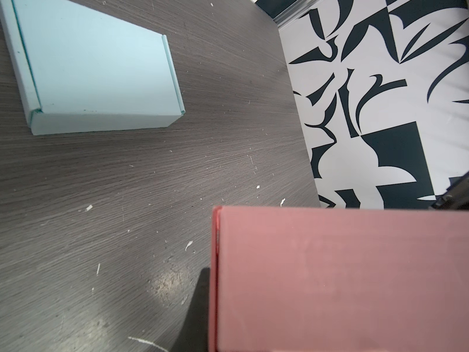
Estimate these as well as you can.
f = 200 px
Operator: Between saying the pink box near (412, 279) is on the photo's right and saying it is on the photo's left, which is accurate, the second or the first?
[A] the first [B] the second
Robot: A
Operator: From the middle of the image, which direction, left or right, should a sideways sweep go so that it meets the light blue box near (95, 75) on its way to the border?
[A] left [B] right
Robot: A
Operator: If only the left half of the picture were kept, would the light blue box near (95, 75) be cropped out?
[A] no [B] yes
Robot: A
Operator: With pixel x increasing to the right, is the pink box near (412, 279)'s x-coordinate minus the image centre's x positive or negative?
[A] positive [B] negative
Robot: A
